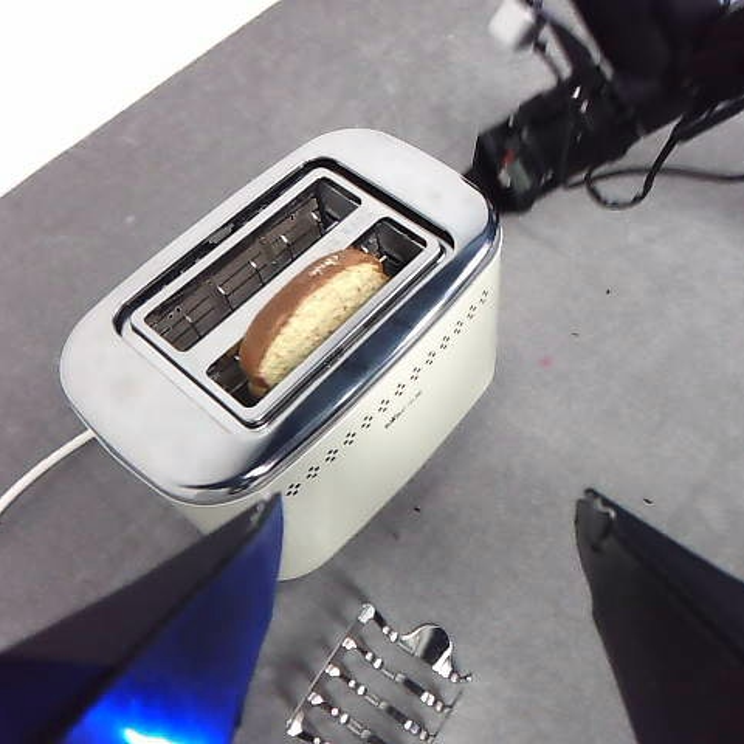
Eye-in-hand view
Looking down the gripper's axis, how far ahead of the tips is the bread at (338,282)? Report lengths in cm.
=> 26.3
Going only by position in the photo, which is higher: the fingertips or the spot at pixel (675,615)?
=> the fingertips
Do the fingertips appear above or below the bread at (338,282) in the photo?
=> below
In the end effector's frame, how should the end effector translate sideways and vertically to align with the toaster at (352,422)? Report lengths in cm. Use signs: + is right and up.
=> (-4.3, -8.6)
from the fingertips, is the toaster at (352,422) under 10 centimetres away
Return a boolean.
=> false
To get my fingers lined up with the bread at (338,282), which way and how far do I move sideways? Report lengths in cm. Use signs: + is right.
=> -5.1
